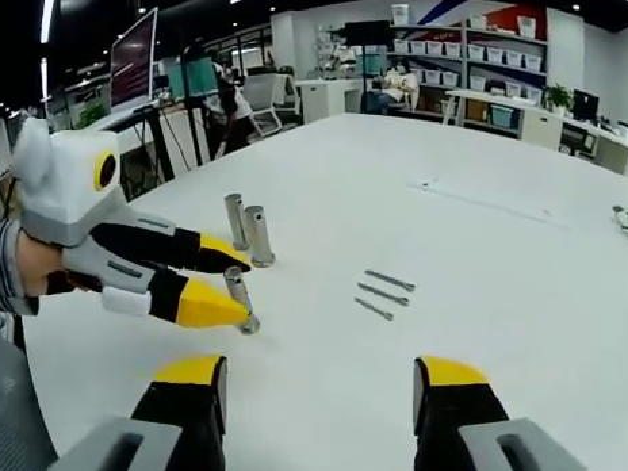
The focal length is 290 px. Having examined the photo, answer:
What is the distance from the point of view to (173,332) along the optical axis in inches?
8.96

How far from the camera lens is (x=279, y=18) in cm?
477.1

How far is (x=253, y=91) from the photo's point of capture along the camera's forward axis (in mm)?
2438

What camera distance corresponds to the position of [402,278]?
27.3cm

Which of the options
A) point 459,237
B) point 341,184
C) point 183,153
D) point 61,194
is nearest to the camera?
point 61,194

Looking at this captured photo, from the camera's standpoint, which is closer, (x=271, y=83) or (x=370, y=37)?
(x=271, y=83)

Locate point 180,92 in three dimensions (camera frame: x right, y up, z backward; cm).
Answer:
(-87.5, 94.7, -158.2)

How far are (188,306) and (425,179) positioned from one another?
0.444 m

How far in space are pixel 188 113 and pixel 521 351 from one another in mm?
1991

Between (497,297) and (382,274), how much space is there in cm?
12.2

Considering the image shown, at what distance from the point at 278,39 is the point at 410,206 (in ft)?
20.597

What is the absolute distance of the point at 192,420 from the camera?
63 mm

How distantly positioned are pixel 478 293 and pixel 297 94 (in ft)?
12.537

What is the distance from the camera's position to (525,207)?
37.8 centimetres

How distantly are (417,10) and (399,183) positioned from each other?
569.0 centimetres

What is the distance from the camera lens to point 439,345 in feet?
0.665

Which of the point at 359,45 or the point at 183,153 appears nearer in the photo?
the point at 183,153

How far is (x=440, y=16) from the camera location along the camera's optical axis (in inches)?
147.10

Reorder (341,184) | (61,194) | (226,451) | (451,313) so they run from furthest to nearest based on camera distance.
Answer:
(341,184) → (451,313) → (226,451) → (61,194)

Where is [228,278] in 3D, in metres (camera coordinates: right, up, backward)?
(-0.061, -0.030, -0.196)

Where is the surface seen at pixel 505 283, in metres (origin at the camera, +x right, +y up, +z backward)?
(0.200, -0.050, -0.249)

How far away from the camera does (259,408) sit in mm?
170

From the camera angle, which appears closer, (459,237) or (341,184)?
(459,237)
